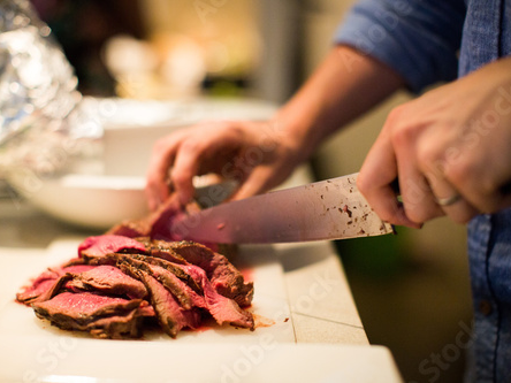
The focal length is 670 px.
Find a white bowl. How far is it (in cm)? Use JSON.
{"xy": [90, 199], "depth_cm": 64.3}
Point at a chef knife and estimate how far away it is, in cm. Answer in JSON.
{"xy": [288, 215], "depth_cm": 55.5}
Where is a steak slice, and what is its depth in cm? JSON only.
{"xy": [94, 314], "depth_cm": 47.5}
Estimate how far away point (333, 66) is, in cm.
71.9
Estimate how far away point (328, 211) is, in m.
0.524
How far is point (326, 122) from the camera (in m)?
0.717
